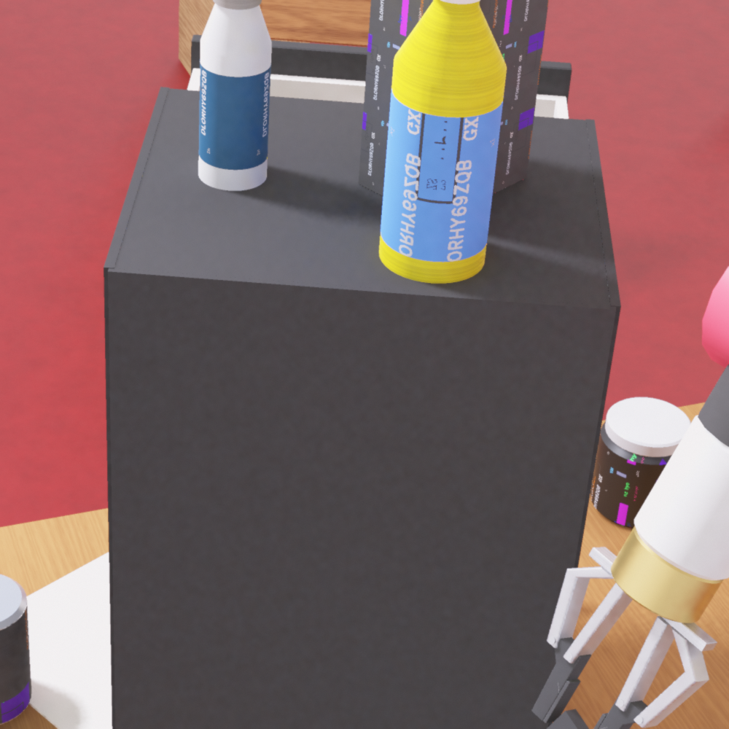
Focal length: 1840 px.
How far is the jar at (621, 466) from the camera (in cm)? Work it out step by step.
Physical size: about 12.2 cm
Edge pixels: (598, 510), (658, 400)
Apparent size = sqrt((658 - 598)^2 + (510 - 400)^2) = 125 px
Depth = focal length * physical size / apparent size = 1840 * 12.2 / 125 = 179.6 cm
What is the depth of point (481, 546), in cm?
119.5
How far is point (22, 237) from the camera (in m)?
3.786
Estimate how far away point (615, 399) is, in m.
3.426
